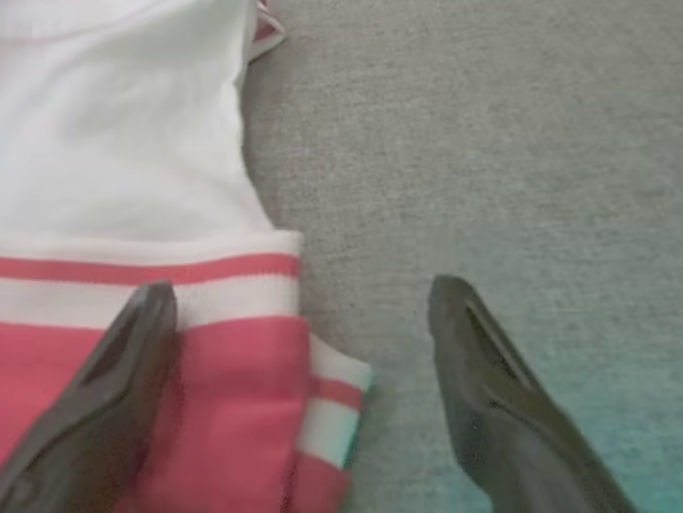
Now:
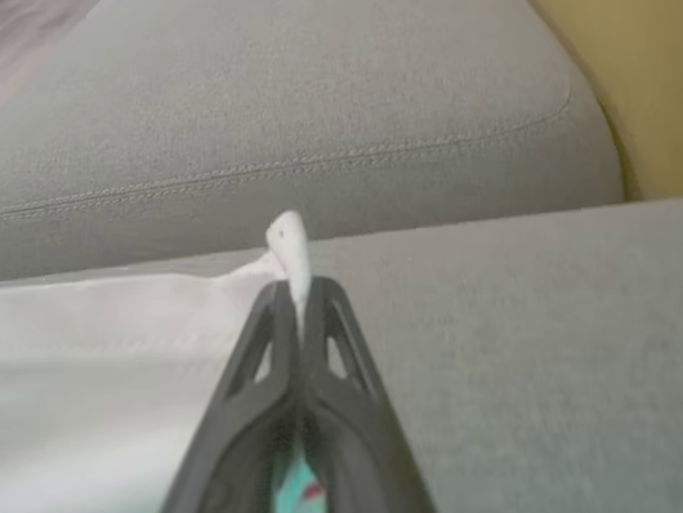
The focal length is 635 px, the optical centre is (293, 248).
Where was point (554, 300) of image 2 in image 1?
out of view
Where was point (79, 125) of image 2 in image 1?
out of view
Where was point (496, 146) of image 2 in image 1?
out of view
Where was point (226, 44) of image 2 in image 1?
out of view
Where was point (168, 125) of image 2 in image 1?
out of view
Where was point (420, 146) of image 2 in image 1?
out of view
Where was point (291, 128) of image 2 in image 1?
out of view
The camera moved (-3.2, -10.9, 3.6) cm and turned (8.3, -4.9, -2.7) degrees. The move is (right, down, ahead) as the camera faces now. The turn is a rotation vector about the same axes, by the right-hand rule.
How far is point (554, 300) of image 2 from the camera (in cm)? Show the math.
Match in image 1: out of view, so can't triangulate
Depth by eye ≈ 23.2 cm
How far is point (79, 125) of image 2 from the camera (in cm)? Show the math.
Match in image 1: out of view, so can't triangulate
Depth by eye ≈ 51.8 cm
